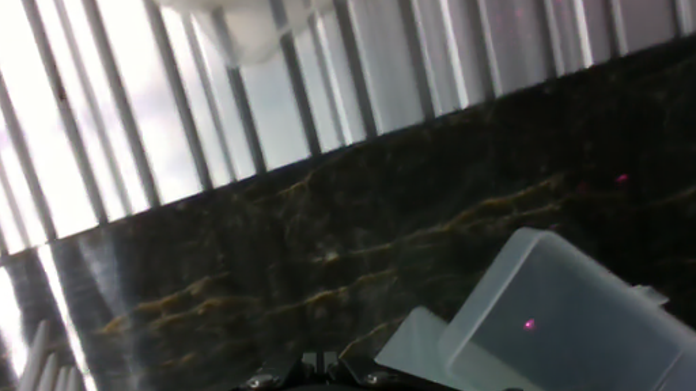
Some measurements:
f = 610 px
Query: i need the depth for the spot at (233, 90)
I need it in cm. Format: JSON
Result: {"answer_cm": 40.6}
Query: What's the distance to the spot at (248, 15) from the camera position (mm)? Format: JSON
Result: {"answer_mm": 395}
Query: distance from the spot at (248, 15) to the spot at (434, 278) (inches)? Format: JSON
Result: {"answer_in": 8.5}
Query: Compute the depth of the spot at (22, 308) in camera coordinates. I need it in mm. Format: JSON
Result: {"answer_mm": 444}
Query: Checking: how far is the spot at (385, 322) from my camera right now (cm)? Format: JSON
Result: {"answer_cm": 43.4}
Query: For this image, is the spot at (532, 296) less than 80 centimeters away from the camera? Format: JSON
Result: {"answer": true}
